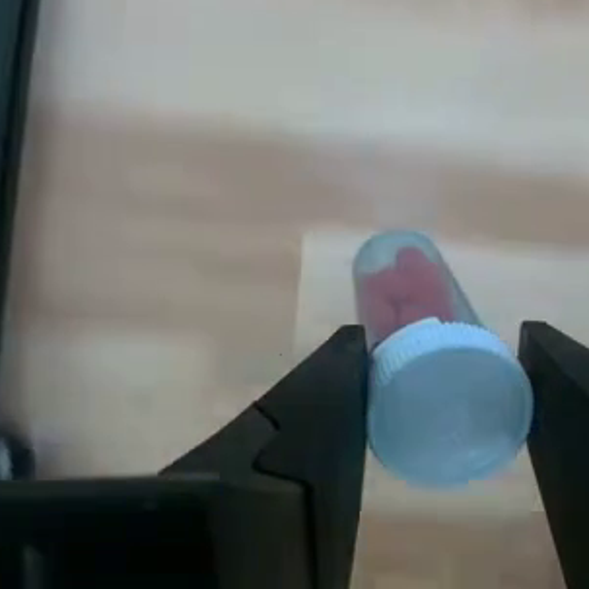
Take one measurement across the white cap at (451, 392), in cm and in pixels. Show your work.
True size ≈ 2.6 cm
Endpoints: (443, 485), (458, 322)
Apparent size = √((458 − 443)² + (485 − 322)²) = 164 px
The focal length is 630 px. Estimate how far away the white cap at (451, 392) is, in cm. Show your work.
Depth = focal length × true size ÷ apparent size = 630 × 2.6 ÷ 164 = 10.0 cm
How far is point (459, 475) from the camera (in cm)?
9.9
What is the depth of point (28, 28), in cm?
23.2
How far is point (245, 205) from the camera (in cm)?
24.1
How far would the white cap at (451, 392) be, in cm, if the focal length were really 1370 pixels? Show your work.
Depth = focal length × true size ÷ apparent size = 1370 × 2.6 ÷ 164 = 21.7 cm
